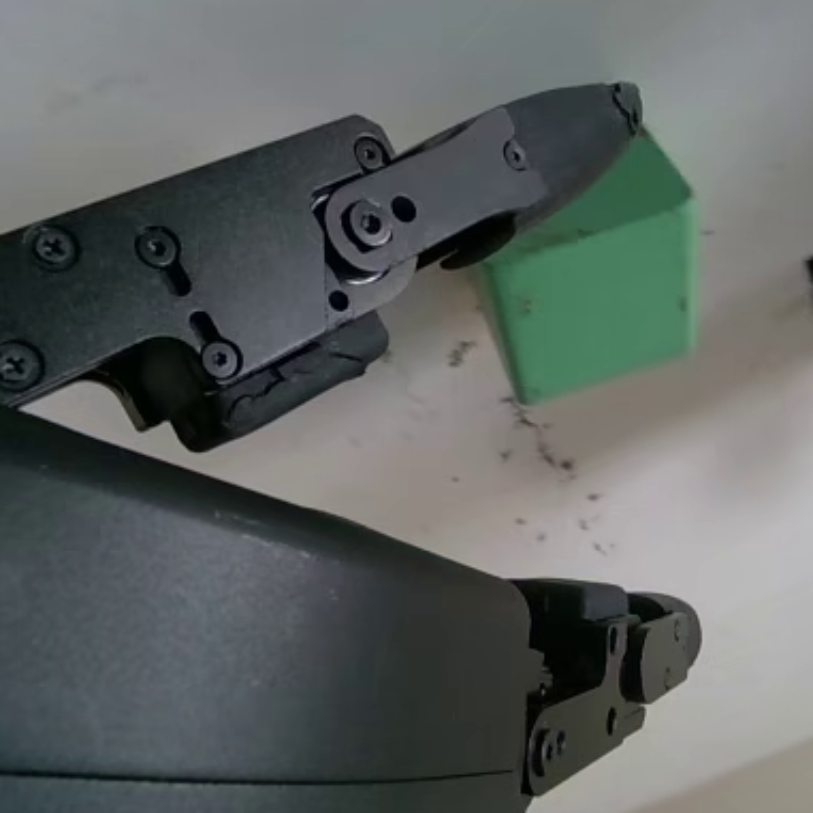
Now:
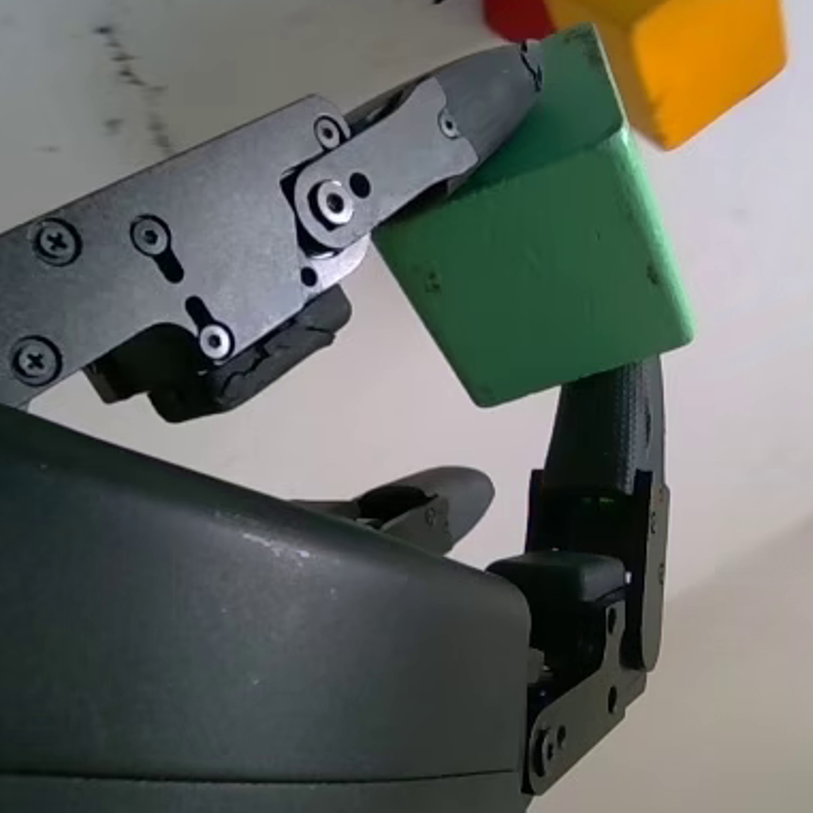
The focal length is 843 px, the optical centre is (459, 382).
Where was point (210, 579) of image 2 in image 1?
on the gripper
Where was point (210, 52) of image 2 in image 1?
[596, 395]
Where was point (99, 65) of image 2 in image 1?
[500, 423]
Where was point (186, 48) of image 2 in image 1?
[576, 397]
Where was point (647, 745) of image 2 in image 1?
out of view
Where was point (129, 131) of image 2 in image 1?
[518, 457]
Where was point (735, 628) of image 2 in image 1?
out of view
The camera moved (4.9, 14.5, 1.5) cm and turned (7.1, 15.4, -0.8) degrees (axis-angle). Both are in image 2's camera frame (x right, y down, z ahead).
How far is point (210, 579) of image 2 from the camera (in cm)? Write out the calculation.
Same point in image 1: it moves with the camera, so can't triangulate
Depth by eye ≈ 6.3 cm
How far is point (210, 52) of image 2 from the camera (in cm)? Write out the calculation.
Same point in image 1: (596, 395)
Lens distortion: small
Corrected for the turn = (596, 395) rotated by (-7.1, -15.4, 0.8) degrees = (367, 501)
Shift in y = 501 - 52 = 449 px
Pixels from centre = 501 - 382 = 119 px
Depth = (focal length · move down - pixels from centre · move ahead) / shift = (843 · 14.5 - 119 · 1.5) / 449 = (12223.5 - 178.5) / 449 = 12045 / 449 = 26.8 cm
